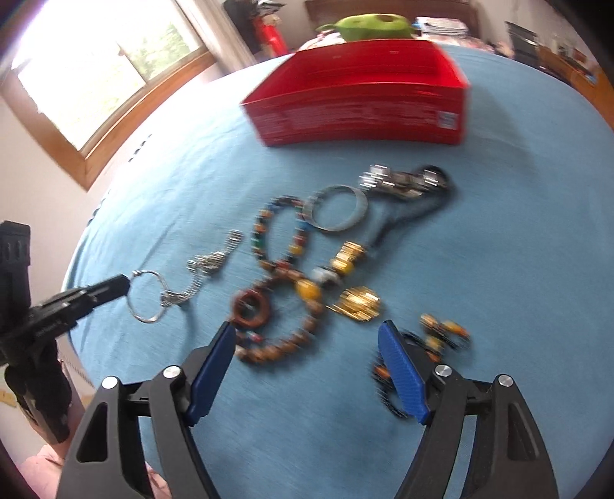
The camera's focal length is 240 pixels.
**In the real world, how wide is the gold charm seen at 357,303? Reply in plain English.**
The gold charm seen at 357,303: about 3.1 centimetres.

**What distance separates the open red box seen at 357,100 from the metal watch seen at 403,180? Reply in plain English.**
Just about 9.5 centimetres.

